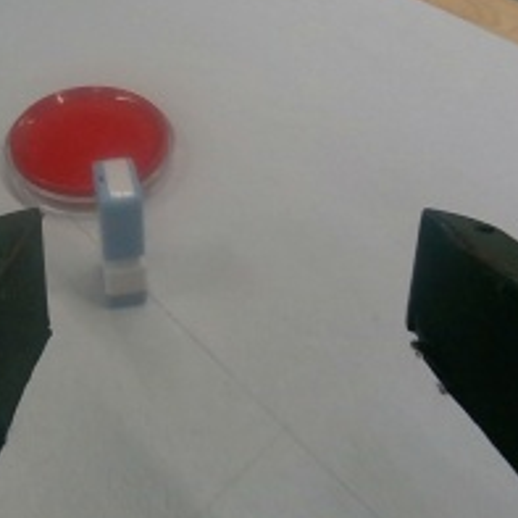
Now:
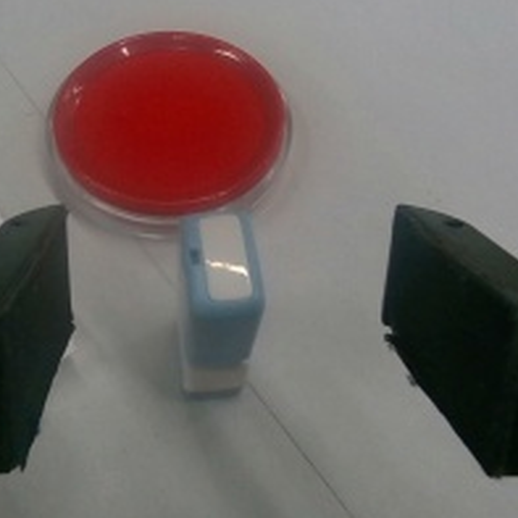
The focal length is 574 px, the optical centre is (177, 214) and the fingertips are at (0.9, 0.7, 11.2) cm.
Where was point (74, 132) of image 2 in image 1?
[27, 152]
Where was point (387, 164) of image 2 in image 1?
[248, 166]
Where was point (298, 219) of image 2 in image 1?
[183, 199]
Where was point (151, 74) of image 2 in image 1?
[77, 114]
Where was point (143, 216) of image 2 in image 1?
[76, 198]
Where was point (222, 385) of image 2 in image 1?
[130, 288]
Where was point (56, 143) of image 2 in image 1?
[13, 162]
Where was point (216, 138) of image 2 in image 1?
[123, 149]
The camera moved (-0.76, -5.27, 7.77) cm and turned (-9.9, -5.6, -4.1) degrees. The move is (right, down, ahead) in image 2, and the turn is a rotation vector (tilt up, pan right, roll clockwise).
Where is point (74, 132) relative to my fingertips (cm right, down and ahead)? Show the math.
Same point in image 1: (27, 152)
Lens distortion: small
With the camera's turn undone = (27, 152) rotated by (9.9, 5.6, 4.1) degrees = (90, 42)
Shift in y = 42 − 132 = -90 px
Pixels from centre = 42 − 214 = -172 px
Depth = (focal length × move down − pixels from centre × move ahead) ÷ shift = (574 × (-5.27) − (-172) × 7.77) ÷ (-90) = (-3024.98 − (-1336.44)) ÷ (-90) = -1688.54 ÷ (-90) = 18.8 cm
Right of the camera = (x − centre x) × depth ÷ focal length = (74 − 177) × 18.8 ÷ 574 = -3.4 cm
Down from the camera = (y − centre y) × depth ÷ focal length = (132 − 214) × 18.8 ÷ 574 = -2.7 cm
Offset = (right, down, depth) − fingertips = (-3.4, -2.7, 18.8) − (0.9, 0.7, 11.2) = (-4.3, -3.4, 7.6) cm
Would closing now pinch that exact spot? no
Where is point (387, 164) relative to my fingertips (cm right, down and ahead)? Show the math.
Same point in image 1: (248, 166)
Lens distortion: small
With the camera's turn undone = (248, 166) rotated by (9.9, 5.6, 4.1) degrees = (316, 69)
Shift in y = 69 − 164 = -95 px
Pixels from centre = 69 − 214 = -145 px
Depth = (focal length × move down − pixels from centre × move ahead) ÷ shift = (574 × (-5.27) − (-145) × 7.77) ÷ (-95) = (-3024.98 − (-1126.65)) ÷ (-95) = -1898.33 ÷ (-95) = 20.0 cm
Right of the camera = (x − centre x) × depth ÷ focal length = (387 − 177) × 20.0 ÷ 574 = 7.3 cm
Down from the camera = (y − centre y) × depth ÷ focal length = (164 − 214) × 20.0 ÷ 574 = -1.7 cm
Offset = (right, down, depth) − fingertips = (7.3, -1.7, 20.0) − (0.9, 0.7, 11.2) = (6.4, -2.4, 8.8) cm
Would closing now pinch that exact spot? no
